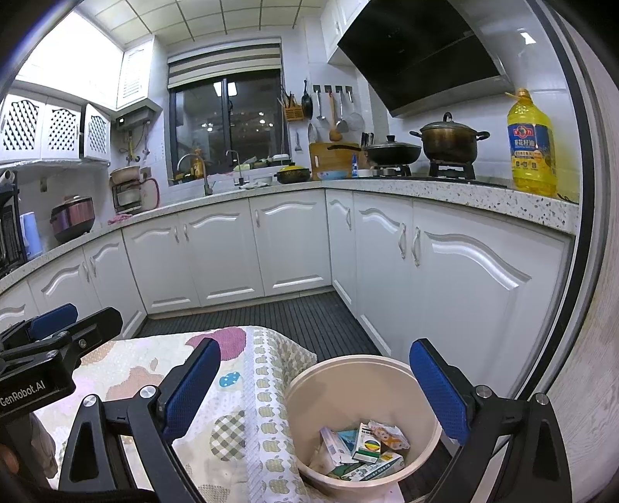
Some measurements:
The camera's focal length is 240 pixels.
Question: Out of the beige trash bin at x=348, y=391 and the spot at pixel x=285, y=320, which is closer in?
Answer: beige trash bin at x=348, y=391

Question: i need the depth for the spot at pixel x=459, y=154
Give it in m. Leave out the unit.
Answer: 0.62

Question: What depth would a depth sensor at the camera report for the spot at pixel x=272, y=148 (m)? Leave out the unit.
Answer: 1.83

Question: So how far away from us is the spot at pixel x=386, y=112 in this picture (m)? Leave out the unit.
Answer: 1.38

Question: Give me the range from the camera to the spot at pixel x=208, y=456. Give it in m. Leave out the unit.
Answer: 0.20

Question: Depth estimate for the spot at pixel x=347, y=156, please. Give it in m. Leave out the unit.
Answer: 1.51

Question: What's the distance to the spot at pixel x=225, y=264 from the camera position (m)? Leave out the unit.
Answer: 1.44

